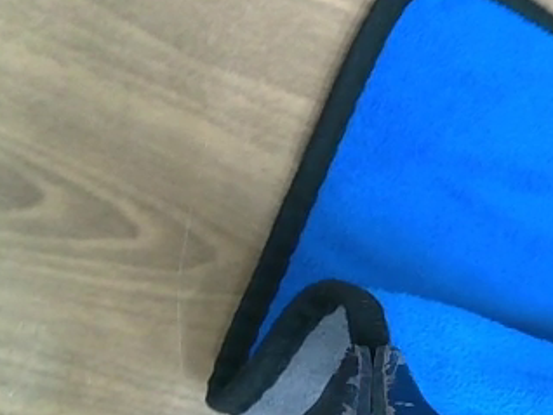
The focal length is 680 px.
Estimate how far from the lens the point at [275, 278] is. Give it in millimeters.
=> 217 mm
Distance of the point at [70, 63] from the lens in millimeters?
=> 208 mm
Work out how far the point at [425, 297] is from the camera's viewpoint. Give it in millimeters.
=> 219 mm
Compare the point at [531, 19] with the point at [82, 158]: which one is closer to the camera?
=> the point at [82, 158]
How much distance separates the camera from the point at [162, 363] in millimeters?
=> 211 mm
camera to the point at [87, 393] distance pls
Give it in millimeters.
=> 206 mm
